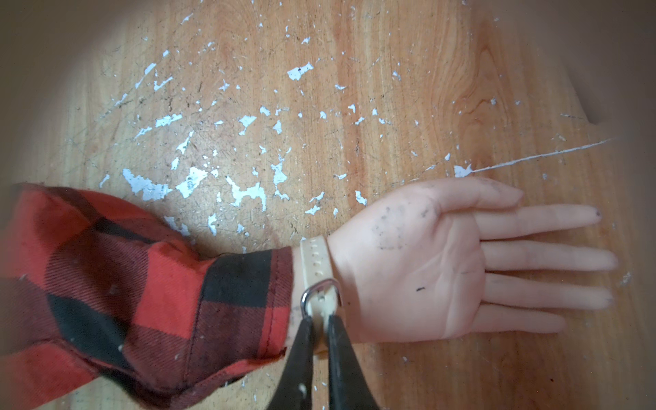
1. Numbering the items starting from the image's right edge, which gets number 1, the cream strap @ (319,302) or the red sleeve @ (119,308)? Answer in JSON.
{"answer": "the cream strap"}
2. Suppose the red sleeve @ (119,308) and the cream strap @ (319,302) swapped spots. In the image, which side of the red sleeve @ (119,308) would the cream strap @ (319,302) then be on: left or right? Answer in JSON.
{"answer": "left"}
